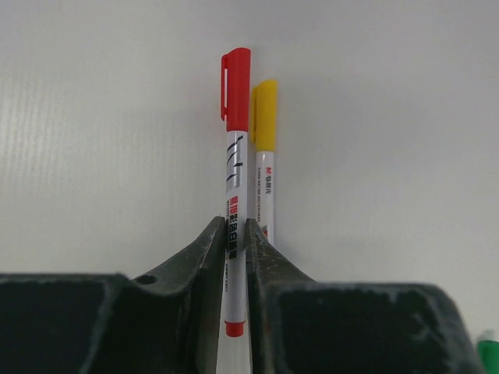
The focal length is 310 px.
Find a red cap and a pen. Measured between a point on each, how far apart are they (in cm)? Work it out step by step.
Red cap: pixel (236, 61), depth ≈ 15.2 cm
Pen: pixel (235, 109), depth ≈ 15.4 cm
Difference across the image ≈ 2.4 cm
Depth difference = 15.4 − 15.2 = 0.2 cm
Straight-line distance = √(difference across the image² + depth difference²) = √(2.4² + 0.2²) = 2.4 cm
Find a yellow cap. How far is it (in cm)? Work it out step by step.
Position in the image: (263, 97)
Opposite edges: (262, 151), (265, 81)
Span in the image = √((265 − 262)² + (151 − 81)²) = 70 px
Actual span ≈ 4.1 cm
Depth = focal length × actual span / span in the image = 310 × 4.1 / 70 = 18.2 cm
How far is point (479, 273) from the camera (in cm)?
21.4
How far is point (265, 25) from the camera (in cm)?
18.5
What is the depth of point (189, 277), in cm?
7.8
